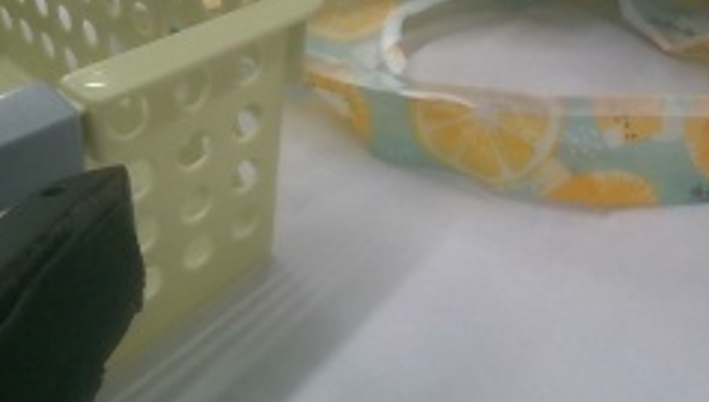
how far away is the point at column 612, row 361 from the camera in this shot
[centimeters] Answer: Roughly 17.1cm from the viewpoint.
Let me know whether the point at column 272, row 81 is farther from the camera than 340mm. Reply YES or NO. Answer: NO
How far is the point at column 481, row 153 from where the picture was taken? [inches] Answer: About 8.5in.
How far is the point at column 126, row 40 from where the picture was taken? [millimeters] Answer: Looks like 197mm.
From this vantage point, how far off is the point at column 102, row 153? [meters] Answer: Close to 0.107m.
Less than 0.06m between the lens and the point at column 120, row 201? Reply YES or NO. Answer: NO
